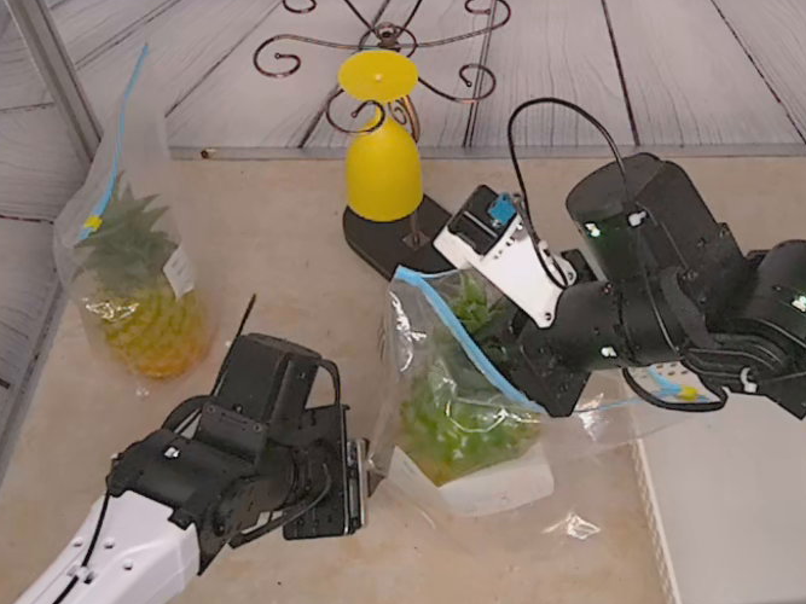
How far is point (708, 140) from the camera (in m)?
1.272
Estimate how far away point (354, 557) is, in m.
0.886
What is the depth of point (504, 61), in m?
1.165
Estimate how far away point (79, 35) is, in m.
1.131
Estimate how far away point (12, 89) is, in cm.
109.7
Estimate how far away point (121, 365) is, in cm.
95.6
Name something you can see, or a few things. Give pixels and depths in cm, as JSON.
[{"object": "white perforated plastic basket", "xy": [755, 524], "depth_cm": 87.8}, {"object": "copper wire glass stand", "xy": [392, 233], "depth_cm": 111.8}, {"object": "yellow plastic wine glass", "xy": [383, 161], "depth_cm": 89.7}]
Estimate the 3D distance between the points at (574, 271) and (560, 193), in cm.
58.6
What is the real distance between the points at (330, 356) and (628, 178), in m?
0.287
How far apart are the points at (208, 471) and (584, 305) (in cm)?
25.7
